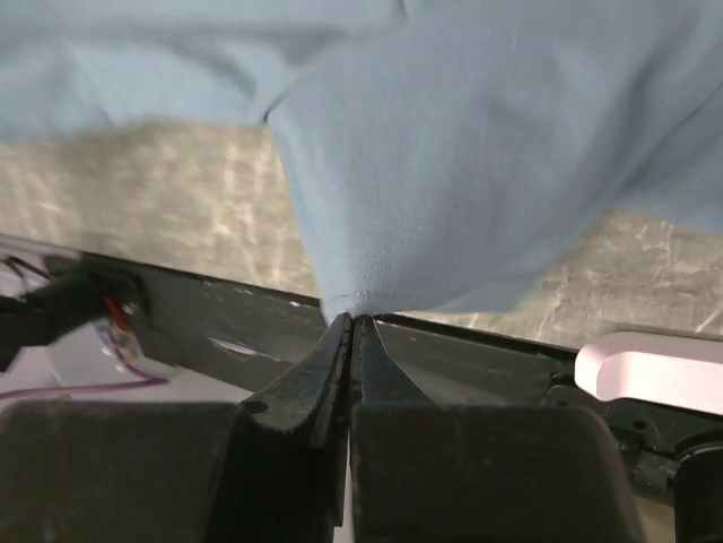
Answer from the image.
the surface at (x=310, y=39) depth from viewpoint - 25.0 cm
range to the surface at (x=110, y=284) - 49.6 cm
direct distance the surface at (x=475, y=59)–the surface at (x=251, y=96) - 13.6 cm
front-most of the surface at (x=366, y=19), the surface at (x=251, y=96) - the surface at (x=366, y=19)
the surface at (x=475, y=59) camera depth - 21.1 cm
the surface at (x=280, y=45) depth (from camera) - 25.6 cm
